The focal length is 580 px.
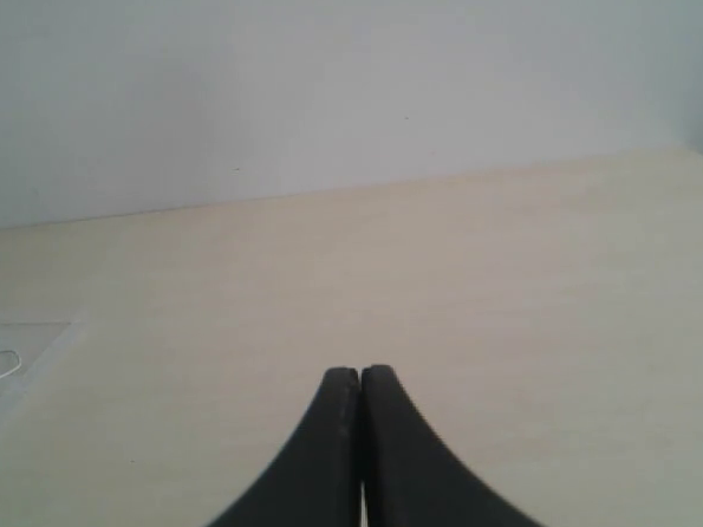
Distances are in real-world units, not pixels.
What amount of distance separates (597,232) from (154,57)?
488 mm

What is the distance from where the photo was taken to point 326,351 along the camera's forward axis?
17.60 inches

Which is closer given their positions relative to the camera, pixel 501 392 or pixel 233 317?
pixel 501 392

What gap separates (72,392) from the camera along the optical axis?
1.435 feet

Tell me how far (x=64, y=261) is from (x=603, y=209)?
565 millimetres

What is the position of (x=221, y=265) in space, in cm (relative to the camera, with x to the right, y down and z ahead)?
(-13.0, 0.2, 58.4)

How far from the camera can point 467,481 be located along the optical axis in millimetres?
77

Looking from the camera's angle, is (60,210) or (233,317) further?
(60,210)

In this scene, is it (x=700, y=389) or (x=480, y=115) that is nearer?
(x=700, y=389)

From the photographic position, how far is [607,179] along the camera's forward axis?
2.131 ft

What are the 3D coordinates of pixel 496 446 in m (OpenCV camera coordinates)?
(0.086, 0.108, 0.349)

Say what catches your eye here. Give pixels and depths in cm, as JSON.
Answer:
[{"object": "case", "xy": [28, 332], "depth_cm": 51.1}]

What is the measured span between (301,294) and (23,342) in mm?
238

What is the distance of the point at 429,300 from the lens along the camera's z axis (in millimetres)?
489

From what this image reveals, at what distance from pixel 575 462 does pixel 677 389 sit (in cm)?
9.3

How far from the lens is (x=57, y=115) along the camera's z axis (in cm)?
65.6

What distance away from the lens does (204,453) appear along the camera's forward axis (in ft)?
1.233

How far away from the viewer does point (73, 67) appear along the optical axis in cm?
62.8
